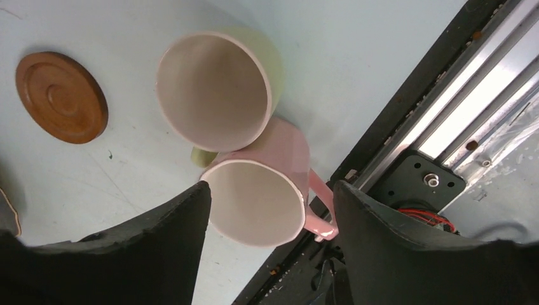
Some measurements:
Prompt: The pink cup's position minus the fingertip position, in camera axes x right, y down, z forward, units of m: what is it?
Response: (0.000, 0.012, 0.065)

